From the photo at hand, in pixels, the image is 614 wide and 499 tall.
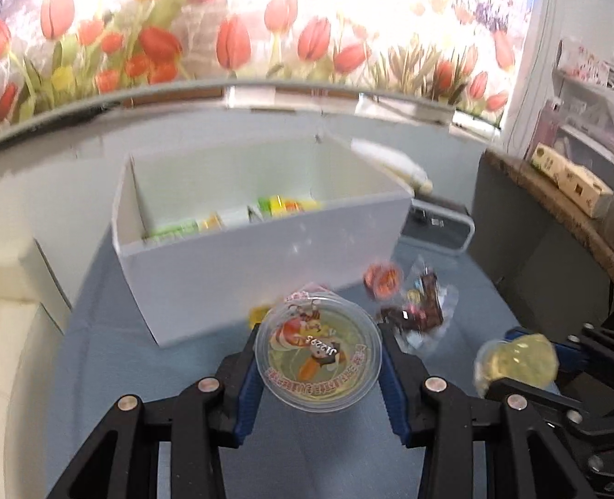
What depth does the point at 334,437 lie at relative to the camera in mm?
196

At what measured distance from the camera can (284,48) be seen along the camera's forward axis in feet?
1.35

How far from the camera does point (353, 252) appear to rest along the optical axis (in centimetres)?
29.6

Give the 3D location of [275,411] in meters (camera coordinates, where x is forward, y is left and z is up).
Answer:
(0.211, 0.028, -0.136)

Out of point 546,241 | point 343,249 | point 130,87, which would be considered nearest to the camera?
point 343,249

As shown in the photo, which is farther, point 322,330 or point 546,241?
point 546,241

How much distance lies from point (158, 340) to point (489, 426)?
264 millimetres

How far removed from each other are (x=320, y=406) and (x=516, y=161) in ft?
2.73

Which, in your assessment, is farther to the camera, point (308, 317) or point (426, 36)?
point (426, 36)

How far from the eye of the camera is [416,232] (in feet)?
1.33

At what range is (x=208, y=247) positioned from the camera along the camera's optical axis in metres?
0.20

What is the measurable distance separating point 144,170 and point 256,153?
16.1cm

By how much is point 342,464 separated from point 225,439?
17.1 cm

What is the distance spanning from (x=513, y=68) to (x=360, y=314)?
2.874 ft

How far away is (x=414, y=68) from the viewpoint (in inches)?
19.44

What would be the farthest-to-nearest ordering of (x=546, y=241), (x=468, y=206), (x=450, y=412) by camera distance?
(x=546, y=241) → (x=468, y=206) → (x=450, y=412)

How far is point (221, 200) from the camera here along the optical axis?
0.41 meters

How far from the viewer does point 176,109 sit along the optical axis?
0.45 metres

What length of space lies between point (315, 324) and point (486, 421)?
70mm

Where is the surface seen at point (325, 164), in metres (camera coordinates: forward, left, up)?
(0.427, -0.027, 0.132)

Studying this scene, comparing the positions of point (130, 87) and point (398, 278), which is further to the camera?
point (130, 87)

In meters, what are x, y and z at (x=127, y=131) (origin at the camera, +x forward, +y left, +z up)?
(0.443, 0.357, 0.234)

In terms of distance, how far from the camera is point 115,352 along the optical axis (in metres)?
0.22
